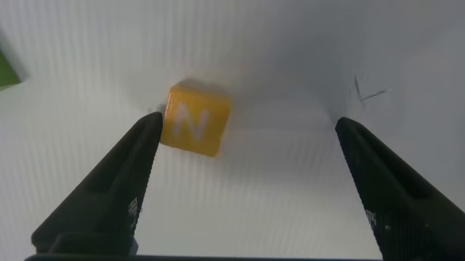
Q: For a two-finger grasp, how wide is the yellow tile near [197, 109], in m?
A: Approximately 0.029 m.
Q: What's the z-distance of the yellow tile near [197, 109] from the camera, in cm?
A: Approximately 11.1 cm.
